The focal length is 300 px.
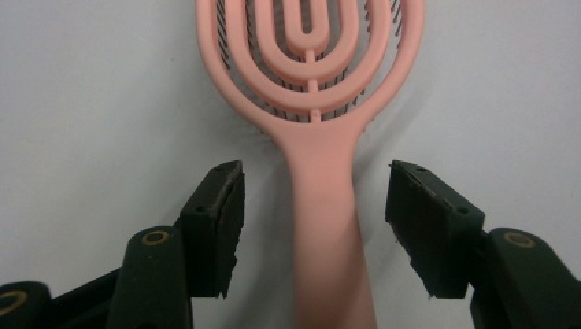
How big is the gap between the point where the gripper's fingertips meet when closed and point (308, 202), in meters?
0.02

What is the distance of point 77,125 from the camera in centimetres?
13.2

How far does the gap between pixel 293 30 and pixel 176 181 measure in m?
0.08

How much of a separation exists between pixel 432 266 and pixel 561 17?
5.55 inches

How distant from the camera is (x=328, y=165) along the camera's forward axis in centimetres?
9.7

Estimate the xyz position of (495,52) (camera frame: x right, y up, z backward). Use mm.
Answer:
(92, 50, -133)

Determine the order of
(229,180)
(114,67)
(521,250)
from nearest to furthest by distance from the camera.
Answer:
(521,250)
(229,180)
(114,67)

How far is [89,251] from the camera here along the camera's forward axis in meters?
0.12

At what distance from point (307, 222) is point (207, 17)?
0.07m

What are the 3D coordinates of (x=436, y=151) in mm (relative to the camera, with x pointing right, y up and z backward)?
(62, 6, -126)

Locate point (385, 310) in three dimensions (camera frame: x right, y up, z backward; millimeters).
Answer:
(37, -57, -116)

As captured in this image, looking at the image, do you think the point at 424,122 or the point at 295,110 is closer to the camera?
the point at 295,110

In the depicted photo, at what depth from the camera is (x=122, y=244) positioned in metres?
0.12

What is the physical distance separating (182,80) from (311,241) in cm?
9.4

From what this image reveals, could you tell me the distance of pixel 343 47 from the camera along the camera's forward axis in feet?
0.28

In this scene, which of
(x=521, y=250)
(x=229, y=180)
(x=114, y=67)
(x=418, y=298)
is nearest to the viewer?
(x=521, y=250)

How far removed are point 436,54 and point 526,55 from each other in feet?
0.13

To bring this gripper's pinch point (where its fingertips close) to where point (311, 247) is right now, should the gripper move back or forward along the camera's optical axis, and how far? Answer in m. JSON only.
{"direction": "back", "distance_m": 0.021}

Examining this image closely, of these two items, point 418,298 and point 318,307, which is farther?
point 418,298

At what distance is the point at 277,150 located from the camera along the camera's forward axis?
0.420 feet

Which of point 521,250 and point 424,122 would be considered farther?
point 424,122

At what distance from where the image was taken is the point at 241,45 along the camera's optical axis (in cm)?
8.4

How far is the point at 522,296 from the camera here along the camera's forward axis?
0.165ft

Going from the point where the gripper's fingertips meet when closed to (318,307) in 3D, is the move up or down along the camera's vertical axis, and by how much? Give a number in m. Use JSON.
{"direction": "down", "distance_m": 0.035}

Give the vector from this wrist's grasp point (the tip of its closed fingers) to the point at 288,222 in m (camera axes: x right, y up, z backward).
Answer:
(-0.010, -0.017, -0.009)

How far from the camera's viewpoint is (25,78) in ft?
0.45

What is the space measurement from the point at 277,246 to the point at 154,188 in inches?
2.28
